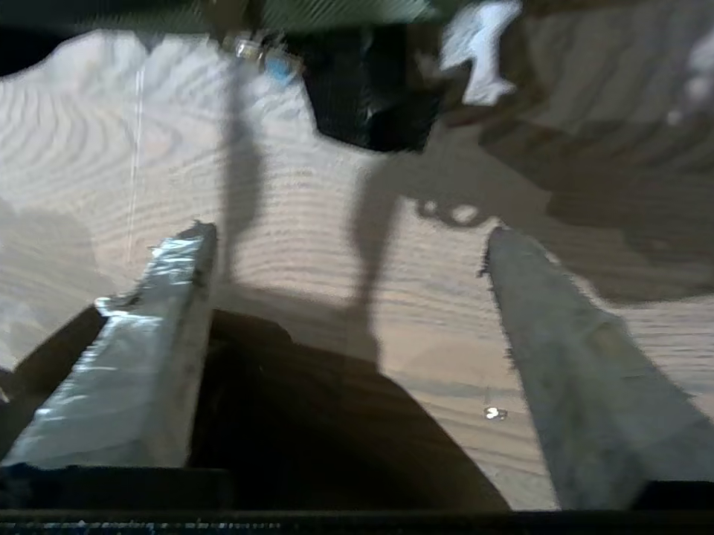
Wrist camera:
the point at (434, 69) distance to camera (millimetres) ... 252
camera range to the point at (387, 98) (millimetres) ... 146
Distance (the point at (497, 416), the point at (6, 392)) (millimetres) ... 525
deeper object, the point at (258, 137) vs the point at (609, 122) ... point at (258, 137)
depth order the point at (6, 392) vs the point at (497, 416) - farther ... point at (6, 392)
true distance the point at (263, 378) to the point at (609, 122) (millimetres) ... 302
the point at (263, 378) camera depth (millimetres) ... 398
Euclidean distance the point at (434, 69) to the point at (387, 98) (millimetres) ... 122
